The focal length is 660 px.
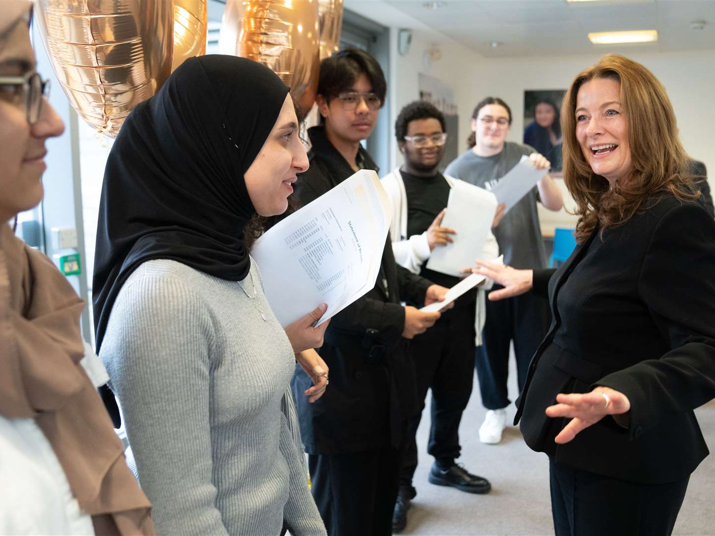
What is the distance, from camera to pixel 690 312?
1331 millimetres

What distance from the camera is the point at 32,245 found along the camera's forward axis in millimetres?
2968

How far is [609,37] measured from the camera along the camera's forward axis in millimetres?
6803

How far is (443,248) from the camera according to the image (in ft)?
9.04

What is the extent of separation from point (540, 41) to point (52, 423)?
23.9 ft

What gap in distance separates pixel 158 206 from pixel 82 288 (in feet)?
7.44

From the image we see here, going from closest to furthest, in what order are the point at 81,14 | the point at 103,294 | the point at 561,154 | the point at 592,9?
1. the point at 103,294
2. the point at 81,14
3. the point at 561,154
4. the point at 592,9

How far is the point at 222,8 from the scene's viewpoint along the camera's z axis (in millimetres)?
4038

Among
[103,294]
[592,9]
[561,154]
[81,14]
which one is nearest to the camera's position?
[103,294]

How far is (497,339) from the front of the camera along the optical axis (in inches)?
141

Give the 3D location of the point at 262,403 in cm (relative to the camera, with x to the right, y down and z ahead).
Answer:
(-15, 21, 102)

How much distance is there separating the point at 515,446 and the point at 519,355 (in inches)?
21.2

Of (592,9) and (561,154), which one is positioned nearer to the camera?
(561,154)

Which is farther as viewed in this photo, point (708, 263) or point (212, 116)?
point (708, 263)

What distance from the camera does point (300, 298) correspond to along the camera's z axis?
4.58ft

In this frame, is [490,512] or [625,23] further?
[625,23]

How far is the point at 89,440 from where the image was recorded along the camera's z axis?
745 millimetres

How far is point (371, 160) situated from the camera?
2219mm

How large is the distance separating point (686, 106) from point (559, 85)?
1.46 meters

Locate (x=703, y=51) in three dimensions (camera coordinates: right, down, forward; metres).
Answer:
(3.96, -2.48, 7.62)

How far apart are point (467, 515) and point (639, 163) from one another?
1.92 metres

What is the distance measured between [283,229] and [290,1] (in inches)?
31.1

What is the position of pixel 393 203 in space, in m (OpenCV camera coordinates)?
(0.15, -0.28, 2.83)
